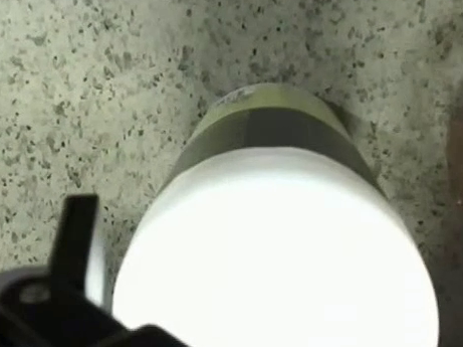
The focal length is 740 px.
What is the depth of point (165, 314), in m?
0.200
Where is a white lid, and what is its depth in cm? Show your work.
Position in the image: (272, 269)
Endpoints: (152, 205), (436, 345)
Size in the image = √((436 − 152)² + (345 − 205)²) = 317 px
Real size ≈ 8.3 cm
Depth = focal length × real size / size in the image = 740 × 8.3 / 317 = 19.4 cm
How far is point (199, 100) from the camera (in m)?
0.393
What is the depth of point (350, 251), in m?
0.188
